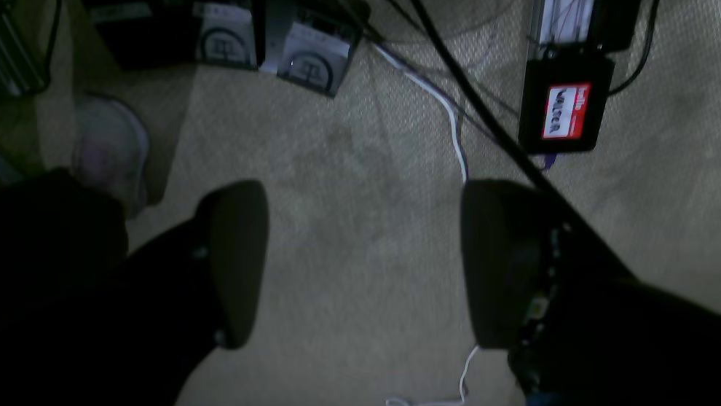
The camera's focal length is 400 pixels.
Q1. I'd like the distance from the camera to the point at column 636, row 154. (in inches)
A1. The camera is 25.2 in from the point at column 636, row 154.

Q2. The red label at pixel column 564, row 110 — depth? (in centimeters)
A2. Maybe 54.1 cm.

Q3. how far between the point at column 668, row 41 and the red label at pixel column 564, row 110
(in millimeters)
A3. approx 179 mm

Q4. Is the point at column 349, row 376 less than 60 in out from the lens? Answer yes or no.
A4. yes

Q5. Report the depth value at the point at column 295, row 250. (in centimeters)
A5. The camera is 80.0 cm from the point at column 295, row 250.

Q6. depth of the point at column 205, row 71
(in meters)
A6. 0.630 m from the camera.

